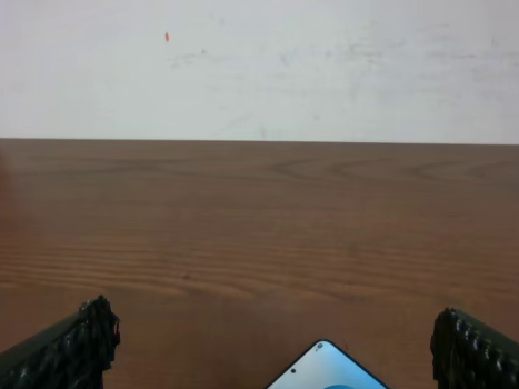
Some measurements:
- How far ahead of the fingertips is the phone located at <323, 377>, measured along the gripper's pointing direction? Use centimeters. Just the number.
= 9.7
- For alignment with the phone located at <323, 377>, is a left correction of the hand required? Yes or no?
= No
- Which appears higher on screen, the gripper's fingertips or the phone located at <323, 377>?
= The gripper's fingertips
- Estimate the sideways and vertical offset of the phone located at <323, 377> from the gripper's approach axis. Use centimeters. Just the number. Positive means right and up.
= 3.5, -14.5
